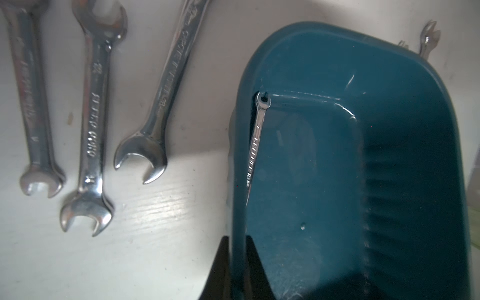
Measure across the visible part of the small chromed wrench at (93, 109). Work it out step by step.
True size ≈ 12.3 cm
Opposite edges: (88, 216), (99, 19)
Size in the image = √((99 - 88)² + (216 - 19)²) = 197 px
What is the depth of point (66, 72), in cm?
10.1
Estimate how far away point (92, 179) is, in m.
0.118
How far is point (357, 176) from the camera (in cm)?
16.5
